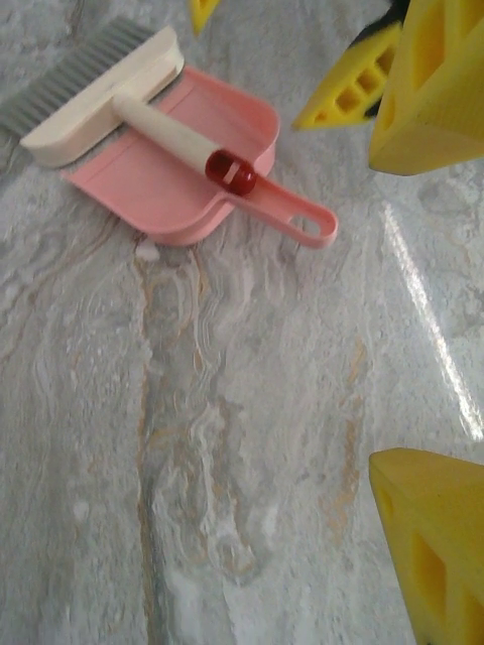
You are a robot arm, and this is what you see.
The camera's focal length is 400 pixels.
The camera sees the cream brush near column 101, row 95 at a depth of 31cm.
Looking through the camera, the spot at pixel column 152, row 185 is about 31cm away.
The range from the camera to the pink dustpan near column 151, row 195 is 30cm.
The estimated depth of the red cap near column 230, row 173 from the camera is 25cm.
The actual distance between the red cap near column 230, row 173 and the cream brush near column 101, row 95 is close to 15cm.
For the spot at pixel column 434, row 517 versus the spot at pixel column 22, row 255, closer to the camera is the spot at pixel column 434, row 517.
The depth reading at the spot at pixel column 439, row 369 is 25cm.
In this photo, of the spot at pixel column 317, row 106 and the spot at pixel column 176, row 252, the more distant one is the spot at pixel column 176, row 252.
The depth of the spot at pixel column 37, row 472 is 25cm.
